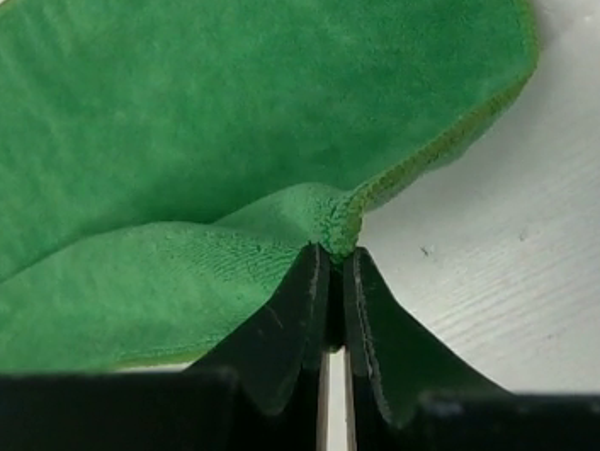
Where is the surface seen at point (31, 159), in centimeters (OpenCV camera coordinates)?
(-15.5, -3.9, 39.4)

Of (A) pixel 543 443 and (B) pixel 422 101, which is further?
(B) pixel 422 101

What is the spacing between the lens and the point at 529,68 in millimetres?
237

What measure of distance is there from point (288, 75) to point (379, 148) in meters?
0.052

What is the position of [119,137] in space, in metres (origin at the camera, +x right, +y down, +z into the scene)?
(-0.094, -0.046, 0.353)

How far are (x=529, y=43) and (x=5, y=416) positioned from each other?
23.5 cm

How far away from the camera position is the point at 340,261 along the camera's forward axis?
141 mm

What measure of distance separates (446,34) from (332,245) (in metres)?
0.137

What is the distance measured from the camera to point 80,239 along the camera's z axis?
0.392m

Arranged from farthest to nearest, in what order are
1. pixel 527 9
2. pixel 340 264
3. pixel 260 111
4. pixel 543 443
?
1. pixel 260 111
2. pixel 527 9
3. pixel 340 264
4. pixel 543 443

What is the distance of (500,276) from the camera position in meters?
0.272

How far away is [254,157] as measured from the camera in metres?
0.310

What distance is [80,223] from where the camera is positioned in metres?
0.388

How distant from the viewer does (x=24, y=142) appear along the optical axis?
393 mm

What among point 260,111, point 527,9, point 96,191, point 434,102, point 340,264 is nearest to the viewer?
point 340,264

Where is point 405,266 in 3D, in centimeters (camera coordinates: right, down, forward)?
(4.6, 1.8, 29.4)

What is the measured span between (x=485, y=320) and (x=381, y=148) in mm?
85

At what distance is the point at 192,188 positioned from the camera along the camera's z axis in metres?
0.335

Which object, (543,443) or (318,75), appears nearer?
(543,443)

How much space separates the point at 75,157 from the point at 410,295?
0.201 meters

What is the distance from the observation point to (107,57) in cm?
34.0

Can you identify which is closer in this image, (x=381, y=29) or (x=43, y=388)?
(x=43, y=388)

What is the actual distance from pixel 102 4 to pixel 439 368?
302mm
